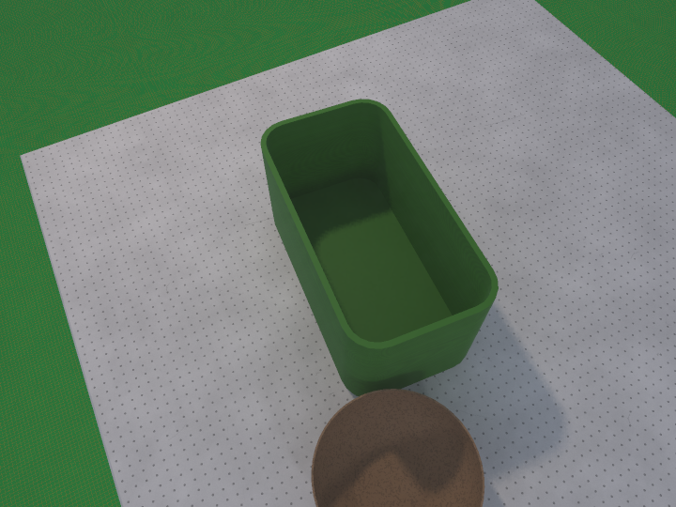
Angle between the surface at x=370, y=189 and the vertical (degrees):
90°
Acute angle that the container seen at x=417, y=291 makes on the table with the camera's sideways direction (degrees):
68°
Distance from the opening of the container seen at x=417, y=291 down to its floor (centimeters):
11 cm
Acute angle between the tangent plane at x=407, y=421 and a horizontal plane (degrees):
46°
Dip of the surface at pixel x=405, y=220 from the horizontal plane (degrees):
90°
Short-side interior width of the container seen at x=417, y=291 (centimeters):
11 cm
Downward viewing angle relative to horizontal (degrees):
58°
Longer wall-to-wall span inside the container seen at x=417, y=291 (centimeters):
22 cm
